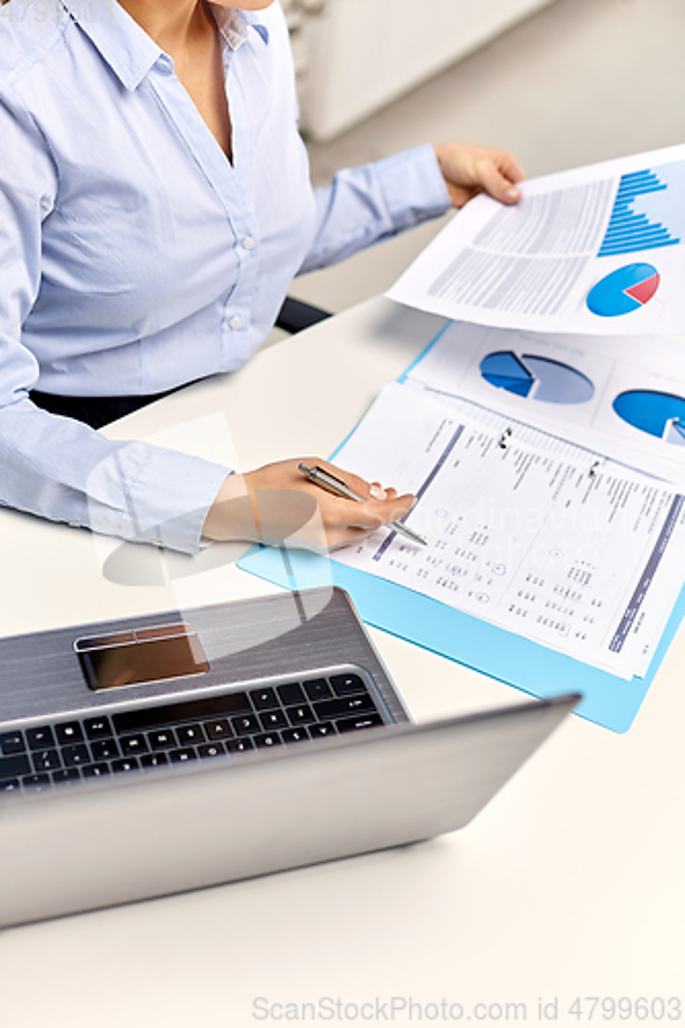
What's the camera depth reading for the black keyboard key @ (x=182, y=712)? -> approximately 38 in
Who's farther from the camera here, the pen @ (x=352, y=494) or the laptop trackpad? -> the pen
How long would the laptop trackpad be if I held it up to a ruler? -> approximately 4 in
